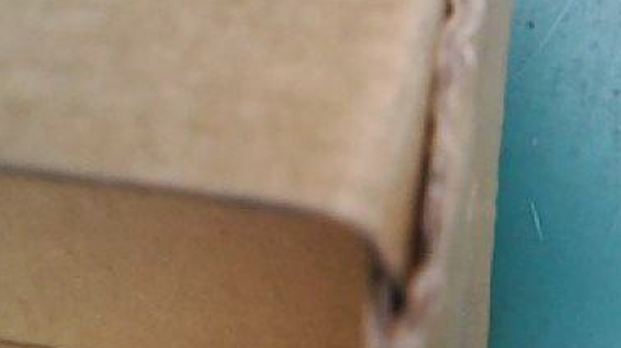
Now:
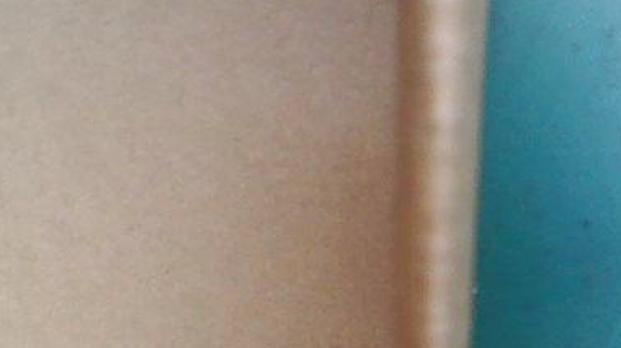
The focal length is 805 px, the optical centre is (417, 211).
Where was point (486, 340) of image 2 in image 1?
[538, 179]
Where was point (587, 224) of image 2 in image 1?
[616, 93]
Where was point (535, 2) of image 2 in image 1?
out of view
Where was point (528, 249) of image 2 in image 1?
[573, 110]
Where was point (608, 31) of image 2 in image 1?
out of view
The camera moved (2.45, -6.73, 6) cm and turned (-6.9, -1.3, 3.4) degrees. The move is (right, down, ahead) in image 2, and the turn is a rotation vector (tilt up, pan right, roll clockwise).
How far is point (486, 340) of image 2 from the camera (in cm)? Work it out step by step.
Same point in image 1: (538, 179)
Lens distortion: small
Without the rotation = (538, 179) rotated by (6.9, 1.3, -3.4) degrees = (553, 73)
Parallax in y = 73 - 340 = -267 px
Pixels from centre = 73 - 211 = -138 px
Depth = (focal length * move down - pixels from centre * move ahead) / parallax = (805 * (-6.73) - (-138) * 6) / (-267) = (-5417.65 - (-828)) / (-267) = -4589.65 / (-267) = 17.2 cm
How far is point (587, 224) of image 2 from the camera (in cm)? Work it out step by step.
Same point in image 1: (616, 93)
Lens distortion: small
Without the rotation = (616, 93) rotated by (6.9, 1.3, -3.4) degrees = (631, -22)
Parallax in y = -22 - 224 = -246 px
Pixels from centre = -22 - 211 = -233 px
Depth = (focal length * move down - pixels from centre * move ahead) / parallax = (805 * (-6.73) - (-233) * 6) / (-246) = (-5417.65 - (-1398)) / (-246) = -4019.65 / (-246) = 16.3 cm
